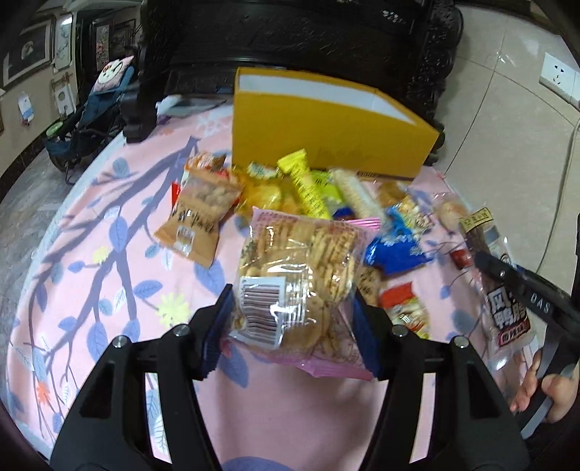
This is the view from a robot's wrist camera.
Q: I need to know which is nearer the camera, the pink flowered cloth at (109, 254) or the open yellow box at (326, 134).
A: the pink flowered cloth
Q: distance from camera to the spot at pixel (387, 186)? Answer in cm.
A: 30.9 cm
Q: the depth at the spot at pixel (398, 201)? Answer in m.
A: 0.299 m
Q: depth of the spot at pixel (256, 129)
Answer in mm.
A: 251 mm
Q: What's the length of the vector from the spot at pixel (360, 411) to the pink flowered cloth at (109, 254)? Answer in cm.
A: 28.9 cm
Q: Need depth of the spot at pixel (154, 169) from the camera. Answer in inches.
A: 10.9 in
